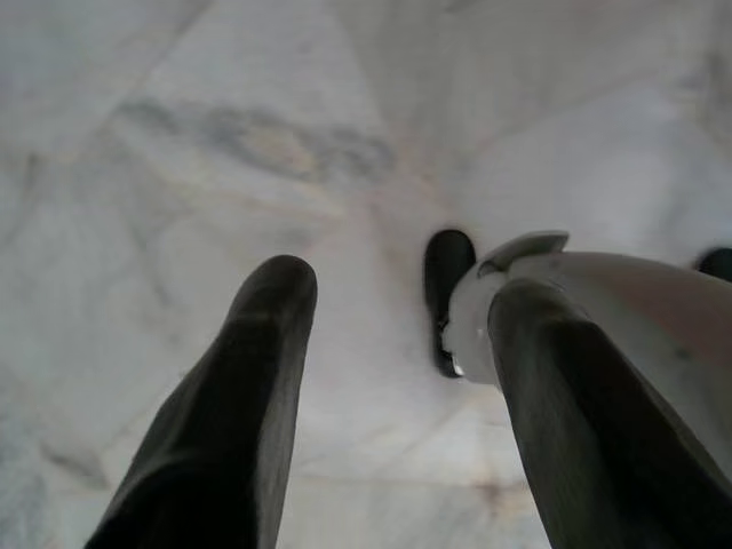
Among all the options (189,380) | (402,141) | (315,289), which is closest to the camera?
(189,380)

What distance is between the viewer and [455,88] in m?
0.596

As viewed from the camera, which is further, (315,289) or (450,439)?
(450,439)

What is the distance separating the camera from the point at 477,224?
612 millimetres

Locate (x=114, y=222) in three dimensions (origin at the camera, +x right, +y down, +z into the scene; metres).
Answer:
(-0.360, -0.072, 0.660)

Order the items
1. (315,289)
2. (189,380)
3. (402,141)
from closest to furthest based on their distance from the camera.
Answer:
1. (189,380)
2. (315,289)
3. (402,141)

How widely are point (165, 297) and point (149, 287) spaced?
0.028 metres

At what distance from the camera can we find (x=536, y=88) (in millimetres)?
589

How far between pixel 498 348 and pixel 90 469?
2.669 feet

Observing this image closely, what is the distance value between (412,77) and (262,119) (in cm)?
20.5

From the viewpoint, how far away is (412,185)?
61.4 cm

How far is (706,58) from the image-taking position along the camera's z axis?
22.69 inches

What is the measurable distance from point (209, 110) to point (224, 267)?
0.213m

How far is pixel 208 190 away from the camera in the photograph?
640 millimetres

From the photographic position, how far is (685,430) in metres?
0.062

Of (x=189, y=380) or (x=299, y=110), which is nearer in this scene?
(x=189, y=380)

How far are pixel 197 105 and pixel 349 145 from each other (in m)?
0.215

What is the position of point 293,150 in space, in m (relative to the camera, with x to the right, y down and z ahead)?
(-0.100, -0.164, 0.623)

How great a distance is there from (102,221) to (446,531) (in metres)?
0.661

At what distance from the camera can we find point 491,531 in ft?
2.153

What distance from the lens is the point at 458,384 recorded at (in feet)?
2.091

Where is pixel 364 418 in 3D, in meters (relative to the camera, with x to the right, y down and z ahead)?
(-0.006, 0.203, 0.653)
